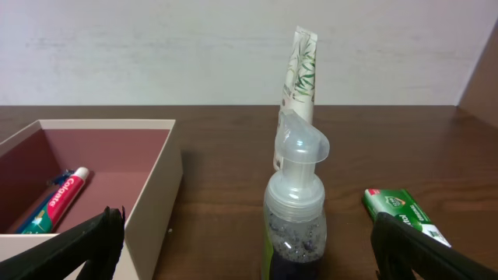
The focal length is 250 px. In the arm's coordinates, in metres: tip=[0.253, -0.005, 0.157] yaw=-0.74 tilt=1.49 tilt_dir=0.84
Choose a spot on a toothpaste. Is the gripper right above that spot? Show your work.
Toothpaste: at (49, 216)
Where the gripper would land: below the picture
Offset right in the picture ≈ -0.237 m
Offset up in the picture ≈ 0.142 m
Picture right, in the arm's axes = (cos(yaw), sin(yaw)) = (cos(-0.74), sin(-0.74)) = (0.738, -0.674)
Picture up, in the arm's axes = (-sin(yaw), cos(yaw)) = (0.674, 0.738)
Move = offset right × picture right + offset up × picture up = -0.237 × (0.738, -0.674) + 0.142 × (0.674, 0.738) = (-0.079, 0.265) m
Goal = tip + move = (0.253, -0.005) + (-0.079, 0.265) = (0.174, 0.260) m
Length of the move = √((-0.079)² + 0.265²) = 0.277 m
Lined up (within 0.02 m)? 0.277 ≥ 0.02, so no
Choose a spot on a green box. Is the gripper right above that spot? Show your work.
Green box: at (393, 201)
Where the gripper would land: below the picture
Offset right in the picture ≈ 0.169 m
Offset up in the picture ≈ 0.163 m
Picture right, in the arm's axes = (cos(yaw), sin(yaw)) = (cos(-0.74), sin(-0.74)) = (0.738, -0.674)
Picture up, in the arm's axes = (-sin(yaw), cos(yaw)) = (0.674, 0.738)
Move = offset right × picture right + offset up × picture up = 0.169 × (0.738, -0.674) + 0.163 × (0.674, 0.738) = (0.235, 0.006) m
Goal = tip + move = (0.253, -0.005) + (0.235, 0.006) = (0.488, 0.001) m
Length of the move = √(0.235² + 0.006²) = 0.235 m
Lined up (within 0.02 m)? 0.235 ≥ 0.02, so no
